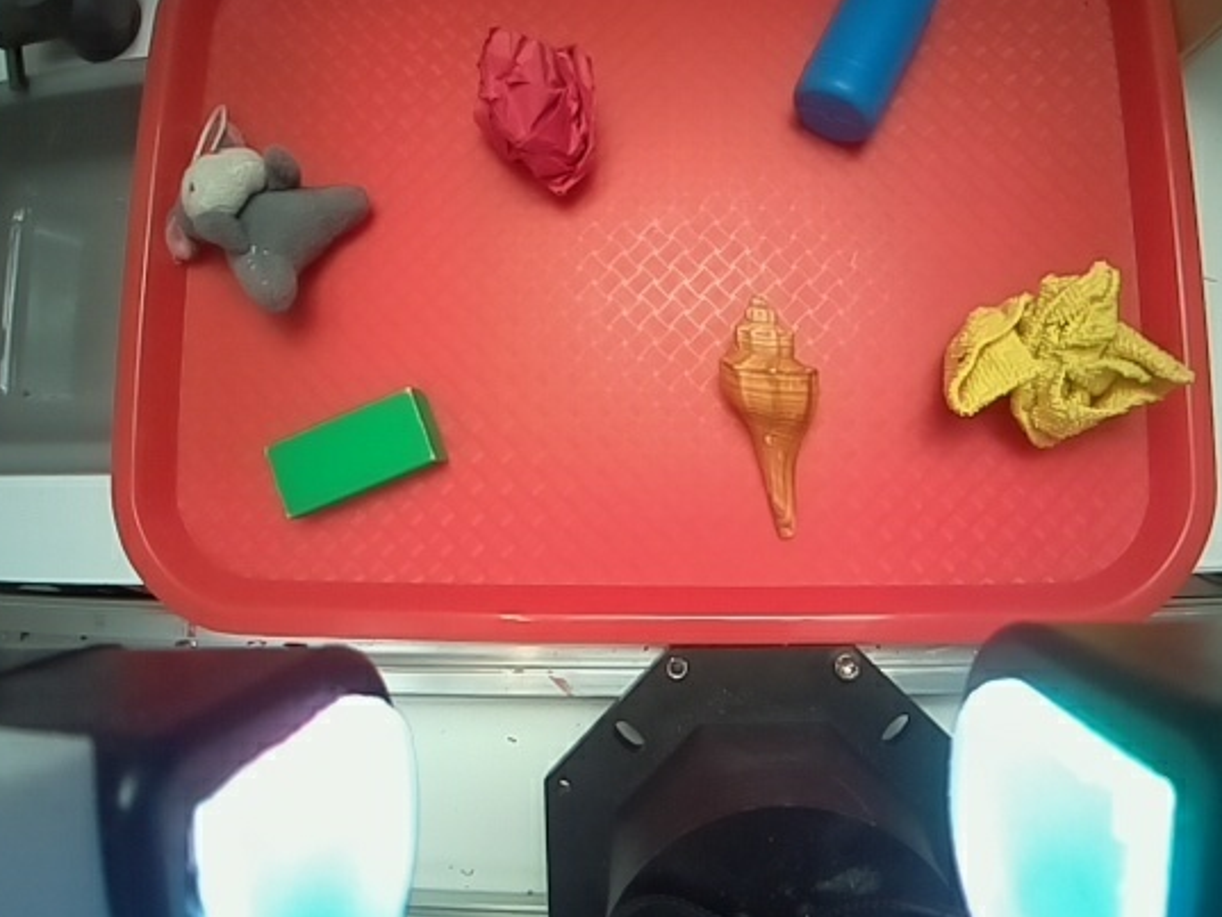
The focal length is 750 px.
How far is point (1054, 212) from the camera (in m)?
0.275
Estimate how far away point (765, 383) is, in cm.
25.3
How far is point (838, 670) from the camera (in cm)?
25.6
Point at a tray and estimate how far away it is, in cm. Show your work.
Position in the image: (647, 574)
Endpoints: (130, 255), (1198, 255)
Span in pixels = 1198 - 130 = 1068 px
Actual span ~ 40.1 cm
Distance = focal length * actual span / span in pixels = 750 * 40.1 / 1068 = 28.2 cm
